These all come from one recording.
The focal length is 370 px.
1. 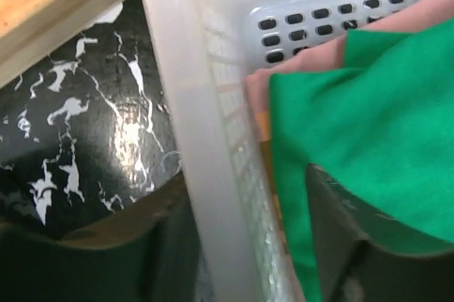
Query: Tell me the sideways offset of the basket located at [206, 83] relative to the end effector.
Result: left: 0.6 inches
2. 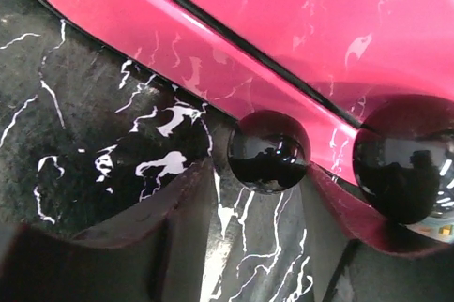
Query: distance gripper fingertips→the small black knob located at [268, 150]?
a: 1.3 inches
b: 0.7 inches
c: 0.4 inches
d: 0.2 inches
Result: a: 1.3 inches
